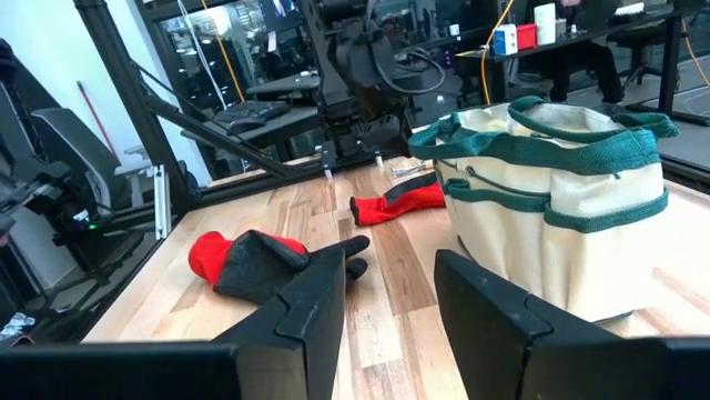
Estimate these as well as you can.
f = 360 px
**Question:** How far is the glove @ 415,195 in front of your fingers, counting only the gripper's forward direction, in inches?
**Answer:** 14.9 in

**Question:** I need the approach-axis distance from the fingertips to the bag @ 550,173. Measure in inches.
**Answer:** 4.8 in

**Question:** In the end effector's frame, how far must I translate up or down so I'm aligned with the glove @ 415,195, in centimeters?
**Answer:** 11.3 cm down

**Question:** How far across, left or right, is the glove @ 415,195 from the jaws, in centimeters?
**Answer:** 6.7 cm right

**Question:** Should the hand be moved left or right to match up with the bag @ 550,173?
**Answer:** right

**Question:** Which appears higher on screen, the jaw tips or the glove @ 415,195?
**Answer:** the glove @ 415,195

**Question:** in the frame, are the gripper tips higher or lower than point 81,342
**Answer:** higher

